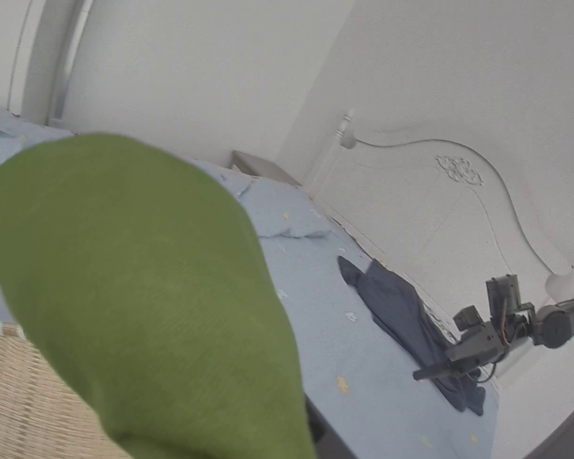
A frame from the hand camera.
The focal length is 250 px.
The spot at x=265, y=131 and the spot at x=390, y=155: distance? Report lengths in feet. Roughly is fine.
Answer:
3
Give me the range from the camera to the spot at x=355, y=209. Report lengths in feet. Roughly is fine.
Answer:
4
Along the viewing direction, how far away is the spot at x=362, y=95? Report lengths in feet. Roughly is fine.
Answer:
4
What distance separates the spot at x=265, y=131 from the camera? Report lengths in feet. Roughly is fine.
Answer:
6
How far is the spot at x=355, y=209 located from the spot at x=339, y=54? Report lengths in feet. Roughly is fine.
Answer:
4
For my depth test, please say which of the spot at x=339, y=54 and the spot at x=168, y=124 is the farther object.
Answer:
spot at x=339, y=54
